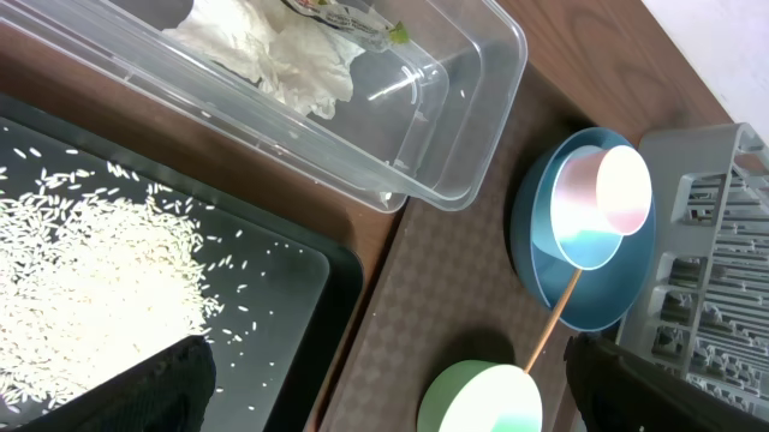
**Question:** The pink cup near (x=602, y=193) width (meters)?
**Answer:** About 0.085 meters

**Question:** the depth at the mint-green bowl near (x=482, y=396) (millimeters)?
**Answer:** About 373 millimeters

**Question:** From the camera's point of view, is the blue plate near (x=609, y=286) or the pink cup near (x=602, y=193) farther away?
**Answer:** The blue plate

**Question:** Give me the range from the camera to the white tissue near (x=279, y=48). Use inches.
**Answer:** About 9.4 inches

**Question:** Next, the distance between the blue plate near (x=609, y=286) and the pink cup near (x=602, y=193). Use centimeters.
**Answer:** About 16.4 centimeters

